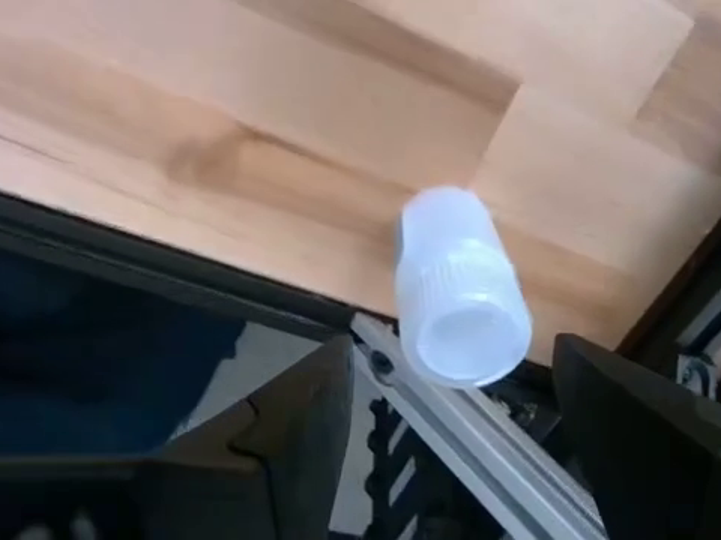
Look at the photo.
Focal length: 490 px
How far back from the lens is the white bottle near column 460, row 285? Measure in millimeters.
Depth: 117 millimeters.
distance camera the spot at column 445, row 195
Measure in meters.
Its depth is about 0.16 meters.
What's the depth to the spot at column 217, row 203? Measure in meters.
It's roughly 0.17 meters from the lens.
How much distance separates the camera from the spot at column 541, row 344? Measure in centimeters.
Approximately 20 centimeters.
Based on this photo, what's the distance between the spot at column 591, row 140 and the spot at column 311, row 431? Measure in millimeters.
~131 millimeters
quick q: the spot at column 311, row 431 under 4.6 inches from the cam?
yes
